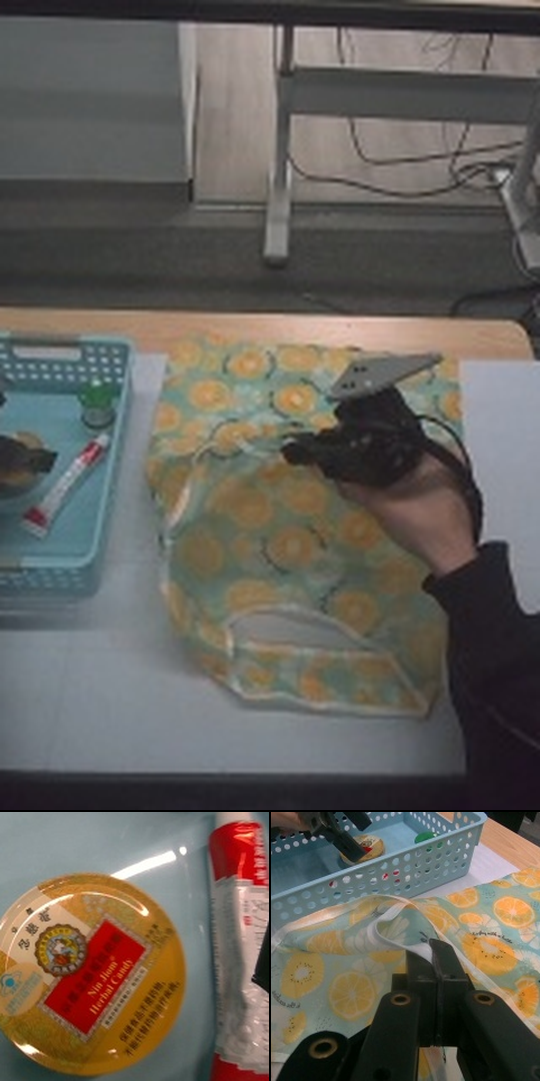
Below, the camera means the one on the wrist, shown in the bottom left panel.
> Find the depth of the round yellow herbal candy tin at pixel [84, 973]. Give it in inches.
roughly 3.9 in
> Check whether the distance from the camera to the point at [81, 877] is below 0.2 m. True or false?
true
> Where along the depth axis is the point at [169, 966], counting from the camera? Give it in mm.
roughly 107 mm
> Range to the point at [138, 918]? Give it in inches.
roughly 4.2 in
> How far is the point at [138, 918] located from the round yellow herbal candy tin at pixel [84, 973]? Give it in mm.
roughly 28 mm
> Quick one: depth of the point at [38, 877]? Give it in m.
roughly 0.126 m
